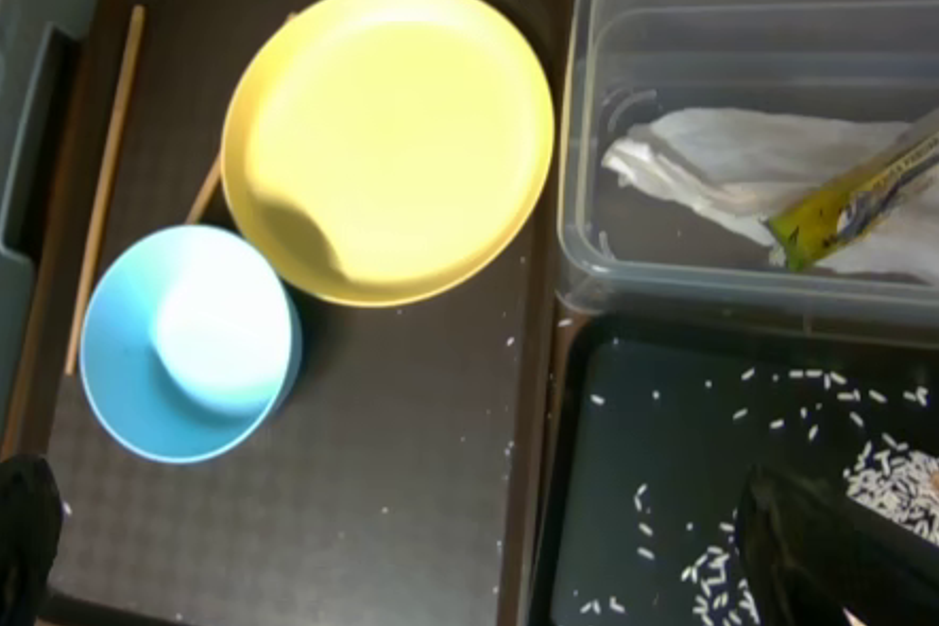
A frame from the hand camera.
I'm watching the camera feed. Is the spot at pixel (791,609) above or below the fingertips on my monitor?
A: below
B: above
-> A
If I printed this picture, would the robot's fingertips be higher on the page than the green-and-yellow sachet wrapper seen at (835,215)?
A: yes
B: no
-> B
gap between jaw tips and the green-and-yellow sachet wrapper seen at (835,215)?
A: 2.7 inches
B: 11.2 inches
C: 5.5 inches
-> B
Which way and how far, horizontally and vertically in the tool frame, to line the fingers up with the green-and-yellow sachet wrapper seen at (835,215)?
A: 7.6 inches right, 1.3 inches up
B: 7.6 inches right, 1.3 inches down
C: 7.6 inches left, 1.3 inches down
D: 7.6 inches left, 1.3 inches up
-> B
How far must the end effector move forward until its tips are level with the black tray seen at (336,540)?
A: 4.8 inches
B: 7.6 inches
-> B
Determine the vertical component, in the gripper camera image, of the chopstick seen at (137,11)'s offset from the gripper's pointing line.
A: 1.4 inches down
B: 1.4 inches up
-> B
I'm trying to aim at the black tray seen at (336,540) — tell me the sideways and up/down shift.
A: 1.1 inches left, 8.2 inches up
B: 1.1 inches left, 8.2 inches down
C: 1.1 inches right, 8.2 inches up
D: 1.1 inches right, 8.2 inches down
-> B
